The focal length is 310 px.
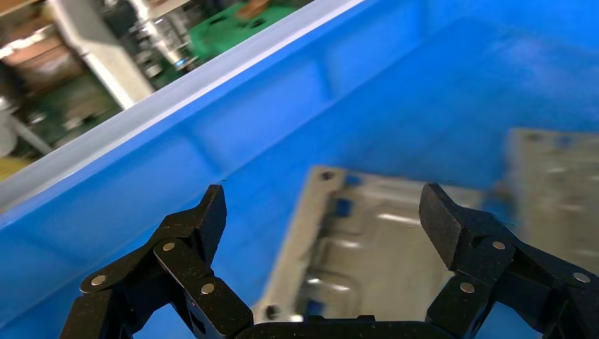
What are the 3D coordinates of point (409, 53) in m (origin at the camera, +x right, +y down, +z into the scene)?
(0.111, -0.122, 0.311)

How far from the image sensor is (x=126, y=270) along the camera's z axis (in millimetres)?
97

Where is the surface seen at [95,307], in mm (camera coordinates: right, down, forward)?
(-56, 36, 82)

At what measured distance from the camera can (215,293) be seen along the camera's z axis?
0.09m

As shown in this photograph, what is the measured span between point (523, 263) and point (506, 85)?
215 mm

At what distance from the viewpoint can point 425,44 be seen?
31.3 cm

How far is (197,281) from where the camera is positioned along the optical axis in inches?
3.54

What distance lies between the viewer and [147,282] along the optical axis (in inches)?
3.98

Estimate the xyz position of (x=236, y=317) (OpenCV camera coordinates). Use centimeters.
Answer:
(-1.6, 3.7, 7.8)

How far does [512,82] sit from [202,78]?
0.30 meters

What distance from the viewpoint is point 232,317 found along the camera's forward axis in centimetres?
7.8

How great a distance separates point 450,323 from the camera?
0.07 metres

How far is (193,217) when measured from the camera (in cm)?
12.5

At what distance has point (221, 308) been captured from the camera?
8.1 centimetres

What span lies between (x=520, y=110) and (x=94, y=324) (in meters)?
0.30
